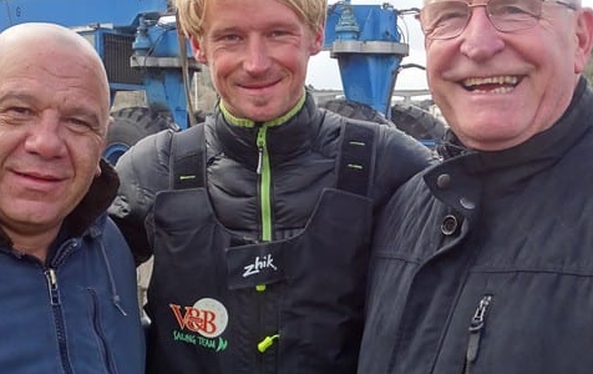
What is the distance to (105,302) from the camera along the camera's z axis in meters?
1.74

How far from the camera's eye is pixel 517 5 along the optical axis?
1552 millimetres

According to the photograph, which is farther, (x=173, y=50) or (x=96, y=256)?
(x=173, y=50)

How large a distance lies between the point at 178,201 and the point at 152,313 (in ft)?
0.96

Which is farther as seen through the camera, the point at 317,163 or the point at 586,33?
the point at 317,163

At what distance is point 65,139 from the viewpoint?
5.47 feet

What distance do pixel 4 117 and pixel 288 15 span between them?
690mm

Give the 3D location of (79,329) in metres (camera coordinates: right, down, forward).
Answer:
(-0.44, 0.29, 1.64)

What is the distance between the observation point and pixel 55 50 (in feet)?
5.51

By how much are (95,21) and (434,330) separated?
9977mm

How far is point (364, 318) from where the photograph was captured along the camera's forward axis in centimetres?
189

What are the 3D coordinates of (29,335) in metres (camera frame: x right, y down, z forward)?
(-0.52, 0.29, 1.55)

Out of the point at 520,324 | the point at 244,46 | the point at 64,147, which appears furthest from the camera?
the point at 244,46

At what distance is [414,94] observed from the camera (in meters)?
14.0

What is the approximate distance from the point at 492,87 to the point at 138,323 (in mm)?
916

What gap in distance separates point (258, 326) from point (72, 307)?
0.43 m

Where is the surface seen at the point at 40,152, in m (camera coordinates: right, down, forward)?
(-0.52, -0.07, 1.62)

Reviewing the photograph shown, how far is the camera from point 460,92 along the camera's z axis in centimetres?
160

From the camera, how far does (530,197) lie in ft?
4.93

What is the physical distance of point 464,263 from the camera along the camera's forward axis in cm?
153

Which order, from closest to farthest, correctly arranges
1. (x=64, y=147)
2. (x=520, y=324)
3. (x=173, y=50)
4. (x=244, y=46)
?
(x=520, y=324)
(x=64, y=147)
(x=244, y=46)
(x=173, y=50)

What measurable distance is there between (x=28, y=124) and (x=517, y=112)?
37.5 inches

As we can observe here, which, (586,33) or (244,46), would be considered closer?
(586,33)
